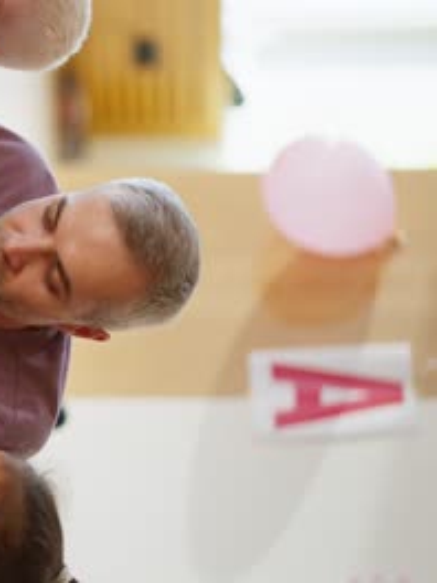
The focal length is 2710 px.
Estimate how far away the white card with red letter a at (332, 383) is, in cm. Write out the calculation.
Edge pixels: (250, 396), (413, 387)
True span ≈ 26.6 cm
Span in pixels = √((413 − 250)² + (396 − 387)²) = 163 px
Distance from the camera = focal length × true span ÷ span in pixels = 2710 × 26.6 ÷ 163 = 442.2 cm
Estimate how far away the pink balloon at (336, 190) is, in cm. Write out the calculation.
Edge pixels: (262, 197), (394, 197)
True span ≈ 21.4 cm
Span in pixels = 394 − 262 = 132 px
Distance from the camera = focal length × true span ÷ span in pixels = 2710 × 21.4 ÷ 132 = 439.3 cm
